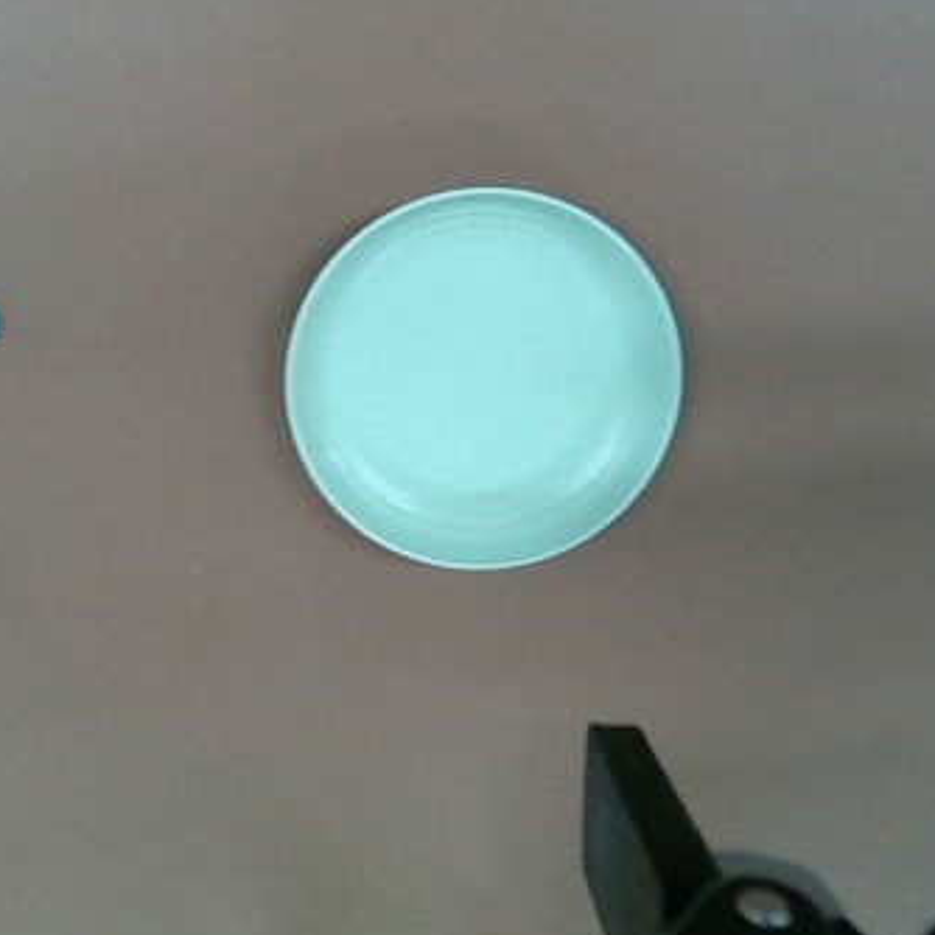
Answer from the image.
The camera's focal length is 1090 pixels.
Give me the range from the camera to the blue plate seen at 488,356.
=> Approximately 22 in.
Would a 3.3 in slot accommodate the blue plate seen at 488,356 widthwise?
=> Nope.
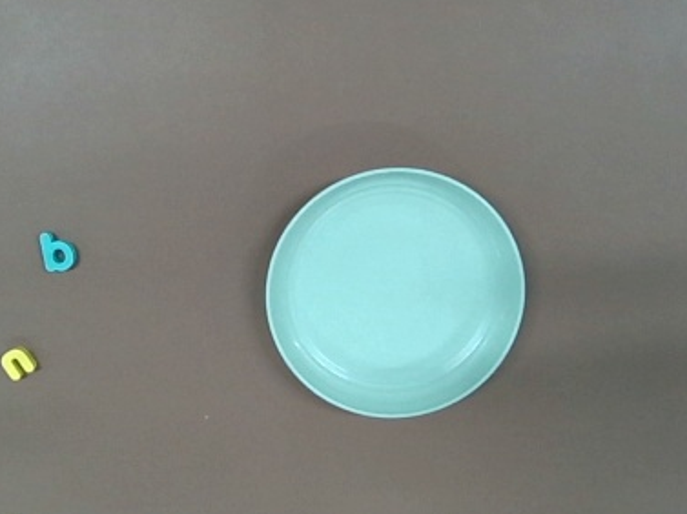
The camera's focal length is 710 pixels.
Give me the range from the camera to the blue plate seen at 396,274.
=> Approximately 22 in.
